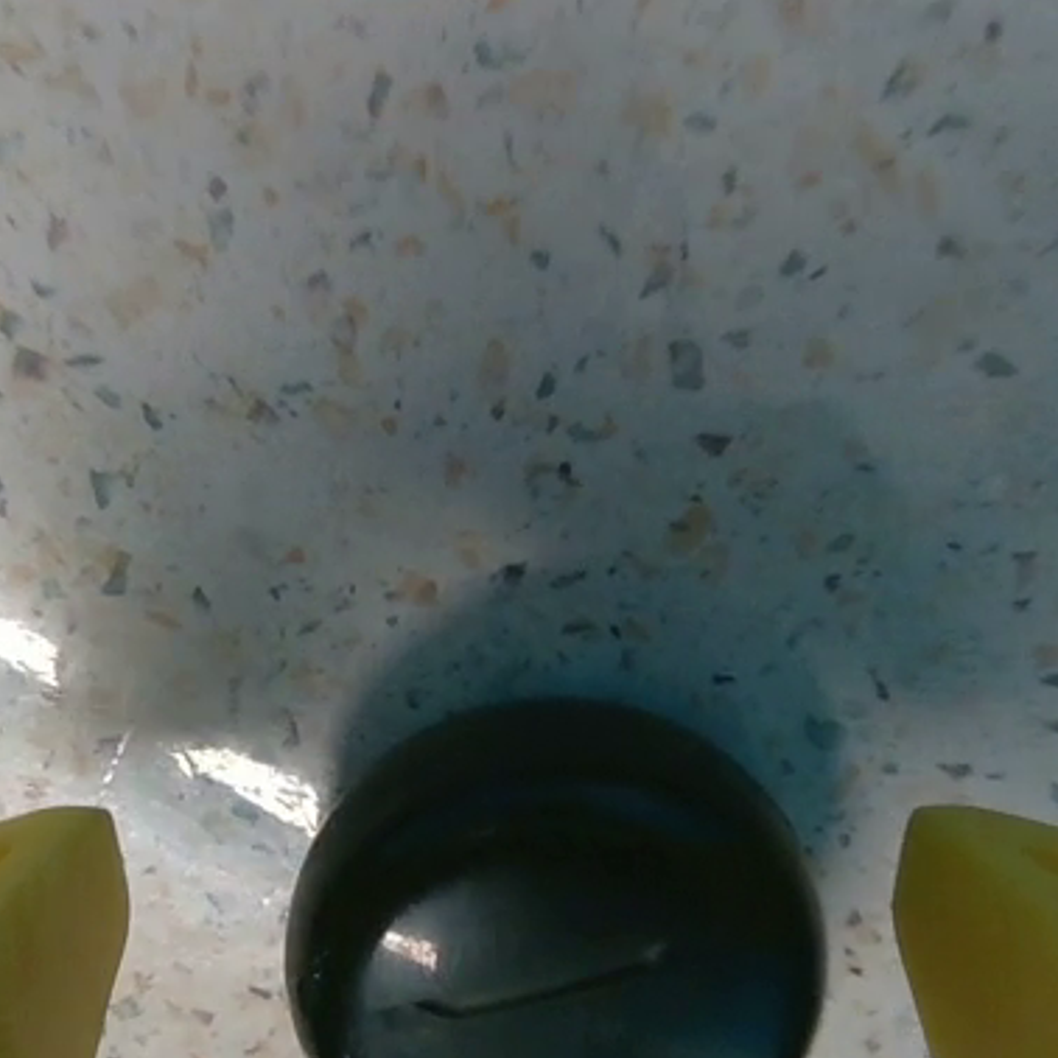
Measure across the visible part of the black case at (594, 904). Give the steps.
Physical size ≈ 4.6 cm
Opposite edges: (295, 904), (815, 904)
Size in pixels = 815 − 295 = 520 px
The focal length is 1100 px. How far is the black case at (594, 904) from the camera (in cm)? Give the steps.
Depth = focal length × physical size ÷ size in pixels = 1100 × 4.6 ÷ 520 = 9.7 cm
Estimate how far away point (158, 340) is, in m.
0.097
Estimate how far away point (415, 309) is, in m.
0.097
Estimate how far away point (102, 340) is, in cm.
9.7
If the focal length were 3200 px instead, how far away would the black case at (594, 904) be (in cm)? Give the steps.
Depth = focal length × physical size ÷ size in pixels = 3200 × 4.6 ÷ 520 = 28.3 cm
